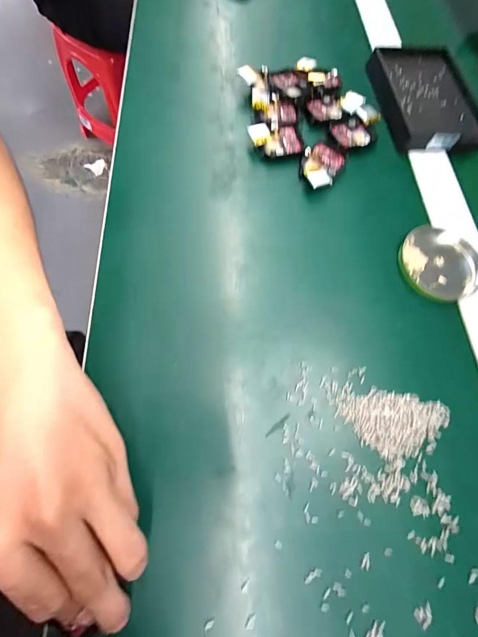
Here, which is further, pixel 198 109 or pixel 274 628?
pixel 198 109

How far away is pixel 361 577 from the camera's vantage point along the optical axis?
225 mm

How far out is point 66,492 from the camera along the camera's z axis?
162 mm

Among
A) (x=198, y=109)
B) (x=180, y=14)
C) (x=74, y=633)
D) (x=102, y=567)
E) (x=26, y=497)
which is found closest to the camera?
(x=26, y=497)

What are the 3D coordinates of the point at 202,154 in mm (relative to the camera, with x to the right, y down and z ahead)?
(-37, -168, 303)

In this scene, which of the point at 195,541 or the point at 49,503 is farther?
the point at 195,541

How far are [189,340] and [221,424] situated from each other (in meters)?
0.064

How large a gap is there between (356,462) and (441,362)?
10.4 cm

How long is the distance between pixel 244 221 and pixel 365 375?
0.525ft

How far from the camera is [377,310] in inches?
10.69

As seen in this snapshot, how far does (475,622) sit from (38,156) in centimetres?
150.9

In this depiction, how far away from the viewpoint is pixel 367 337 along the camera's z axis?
0.867 ft

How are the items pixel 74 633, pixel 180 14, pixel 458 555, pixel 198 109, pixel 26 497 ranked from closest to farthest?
1. pixel 26 497
2. pixel 74 633
3. pixel 458 555
4. pixel 198 109
5. pixel 180 14

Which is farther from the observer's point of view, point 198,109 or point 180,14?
point 180,14

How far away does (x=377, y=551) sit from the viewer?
22.9 cm

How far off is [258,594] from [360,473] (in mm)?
93

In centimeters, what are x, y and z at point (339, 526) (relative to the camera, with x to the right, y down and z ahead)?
(6.2, 12.6, 23.1)

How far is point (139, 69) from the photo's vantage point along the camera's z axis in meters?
0.334

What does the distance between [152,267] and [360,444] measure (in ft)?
0.676

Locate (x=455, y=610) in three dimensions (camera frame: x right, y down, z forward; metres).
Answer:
(0.125, 0.165, 0.224)

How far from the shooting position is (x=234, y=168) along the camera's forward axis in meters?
0.296

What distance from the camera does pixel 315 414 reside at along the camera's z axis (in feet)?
0.806

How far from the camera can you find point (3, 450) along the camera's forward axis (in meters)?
0.161
